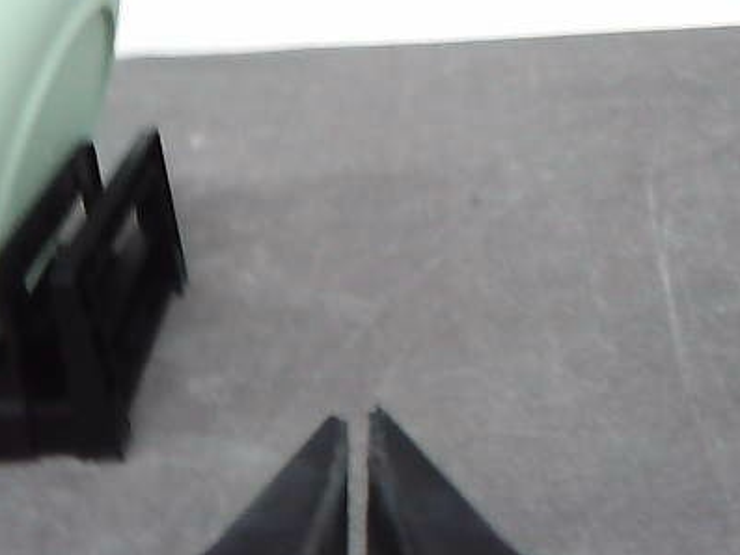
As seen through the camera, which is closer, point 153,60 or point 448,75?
point 448,75

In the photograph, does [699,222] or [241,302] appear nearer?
[241,302]

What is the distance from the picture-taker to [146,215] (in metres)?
0.360

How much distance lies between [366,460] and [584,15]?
0.516 metres

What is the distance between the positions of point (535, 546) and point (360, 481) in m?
0.061

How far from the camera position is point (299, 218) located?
453 millimetres

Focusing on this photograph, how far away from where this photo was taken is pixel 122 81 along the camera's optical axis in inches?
25.67

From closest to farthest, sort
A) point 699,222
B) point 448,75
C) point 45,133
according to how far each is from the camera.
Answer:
point 45,133
point 699,222
point 448,75

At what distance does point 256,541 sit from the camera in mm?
88

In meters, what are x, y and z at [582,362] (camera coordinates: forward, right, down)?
(0.340, 0.085, 0.034)

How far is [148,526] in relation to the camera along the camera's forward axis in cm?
28.0

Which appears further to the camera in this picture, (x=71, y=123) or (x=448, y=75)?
(x=448, y=75)

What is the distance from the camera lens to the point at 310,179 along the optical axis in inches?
19.42

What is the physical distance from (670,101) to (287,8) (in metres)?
0.315

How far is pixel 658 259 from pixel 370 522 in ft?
1.061

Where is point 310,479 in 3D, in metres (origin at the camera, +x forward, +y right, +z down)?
(0.103, -0.007, 0.024)

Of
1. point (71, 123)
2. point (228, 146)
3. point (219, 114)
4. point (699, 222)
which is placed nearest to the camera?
point (71, 123)

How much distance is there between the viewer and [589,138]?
52.4 cm

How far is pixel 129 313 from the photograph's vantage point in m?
0.333

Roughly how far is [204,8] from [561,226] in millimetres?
402

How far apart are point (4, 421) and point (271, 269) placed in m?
0.148

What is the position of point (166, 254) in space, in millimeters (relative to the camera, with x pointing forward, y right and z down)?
(385, -93, -11)

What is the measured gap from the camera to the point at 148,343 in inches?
13.97
